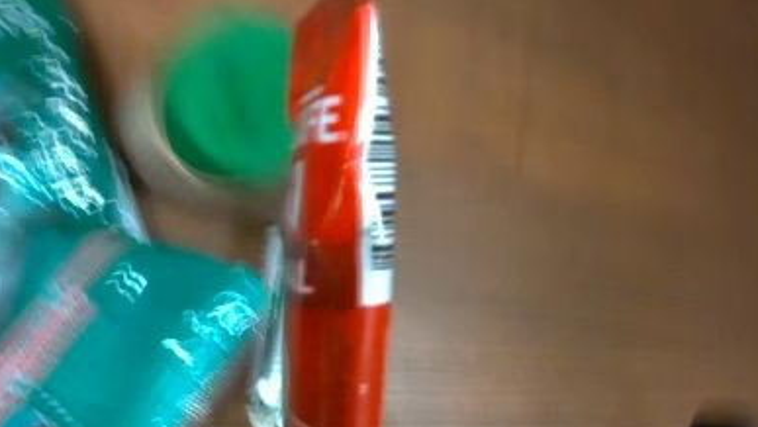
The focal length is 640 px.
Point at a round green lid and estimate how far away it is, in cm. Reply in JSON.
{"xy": [224, 71], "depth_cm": 24.1}
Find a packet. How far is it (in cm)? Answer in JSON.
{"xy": [22, 339], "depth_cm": 24.0}
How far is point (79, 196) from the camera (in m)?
0.267
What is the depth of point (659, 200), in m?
0.519
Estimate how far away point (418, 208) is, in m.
0.391
